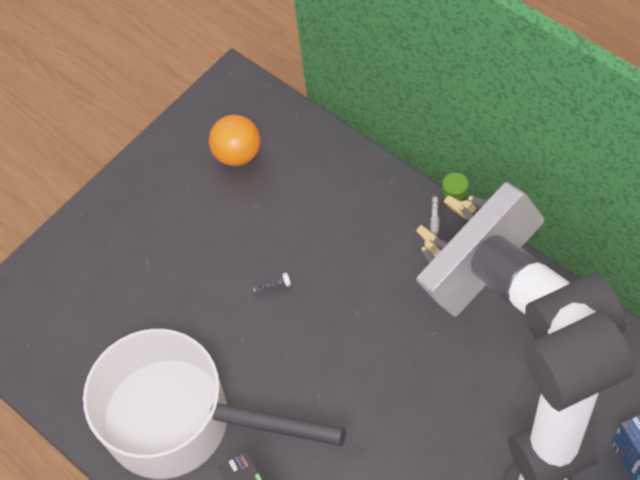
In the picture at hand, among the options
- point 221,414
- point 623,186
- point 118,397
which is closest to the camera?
point 221,414

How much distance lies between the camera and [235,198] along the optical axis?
64.31 inches

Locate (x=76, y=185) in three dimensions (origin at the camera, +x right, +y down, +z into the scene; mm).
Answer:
(-576, -129, 2651)

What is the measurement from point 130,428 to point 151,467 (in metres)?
0.093

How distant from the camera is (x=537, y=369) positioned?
1023mm

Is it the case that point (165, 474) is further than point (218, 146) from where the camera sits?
No

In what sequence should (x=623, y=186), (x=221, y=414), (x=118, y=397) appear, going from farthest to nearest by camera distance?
(x=623, y=186) > (x=118, y=397) > (x=221, y=414)

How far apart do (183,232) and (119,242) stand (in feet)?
0.306

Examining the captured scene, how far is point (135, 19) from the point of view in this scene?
2884 mm

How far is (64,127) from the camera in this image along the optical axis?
2.735 meters

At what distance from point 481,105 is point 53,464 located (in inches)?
47.84

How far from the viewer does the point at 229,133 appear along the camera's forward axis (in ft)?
5.275

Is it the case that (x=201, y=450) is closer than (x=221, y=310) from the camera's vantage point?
Yes

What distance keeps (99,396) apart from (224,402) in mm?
163

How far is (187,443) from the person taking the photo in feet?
4.458

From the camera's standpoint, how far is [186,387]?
1.492 m

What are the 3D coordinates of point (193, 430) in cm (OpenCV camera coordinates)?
(-16.5, 24.9, 146.2)

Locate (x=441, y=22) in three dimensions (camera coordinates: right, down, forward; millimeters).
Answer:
(174, -312, 1606)

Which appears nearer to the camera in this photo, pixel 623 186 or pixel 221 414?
pixel 221 414

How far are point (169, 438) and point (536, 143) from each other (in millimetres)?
688

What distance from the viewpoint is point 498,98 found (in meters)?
1.648

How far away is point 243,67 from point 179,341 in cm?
50.4

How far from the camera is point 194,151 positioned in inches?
66.08
